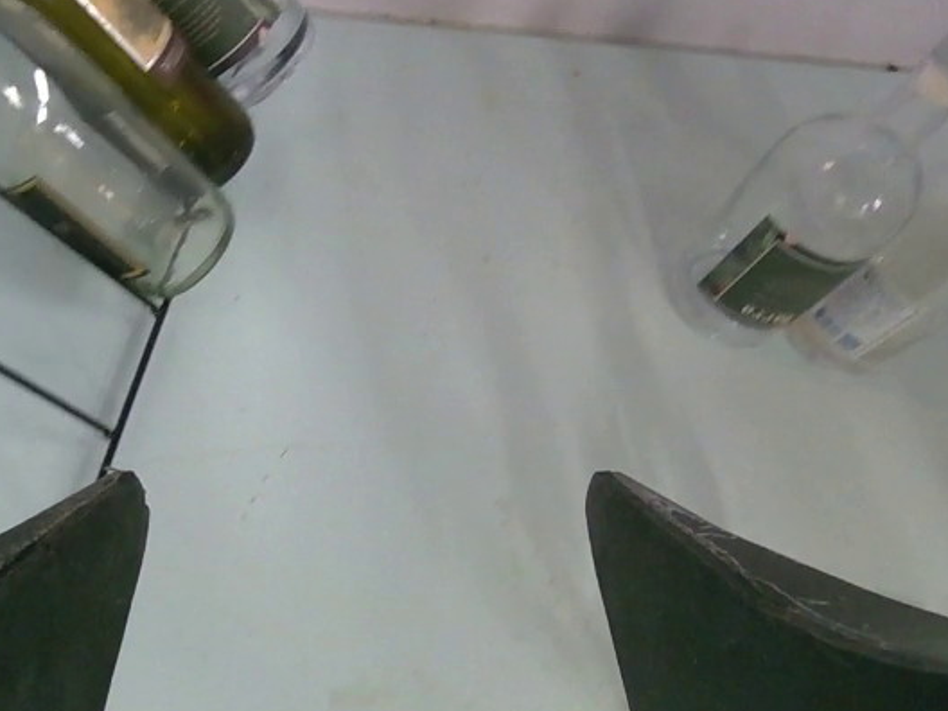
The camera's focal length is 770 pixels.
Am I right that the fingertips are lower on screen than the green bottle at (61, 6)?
Yes.
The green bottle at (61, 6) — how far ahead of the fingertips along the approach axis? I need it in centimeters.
33.4 centimeters.
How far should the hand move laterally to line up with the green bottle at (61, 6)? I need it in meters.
Left by 0.159 meters.
